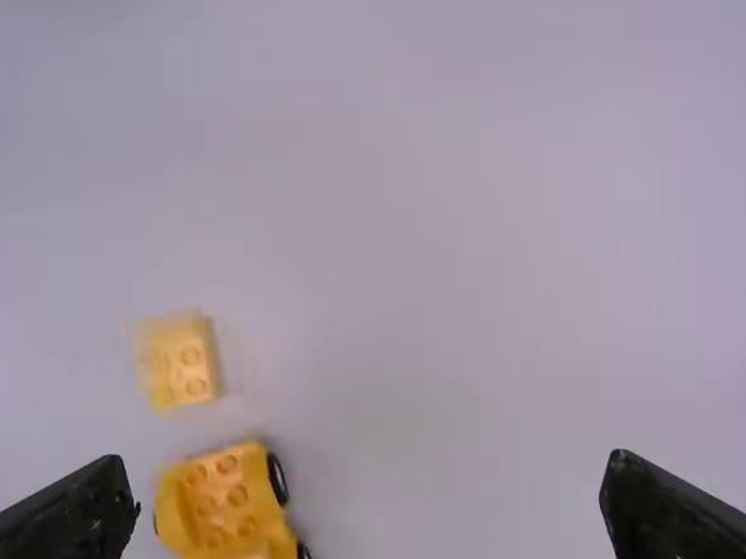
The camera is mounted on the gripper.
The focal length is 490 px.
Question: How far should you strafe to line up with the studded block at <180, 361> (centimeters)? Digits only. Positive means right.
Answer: -9.3

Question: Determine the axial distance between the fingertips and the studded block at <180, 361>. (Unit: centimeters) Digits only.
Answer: 13.4

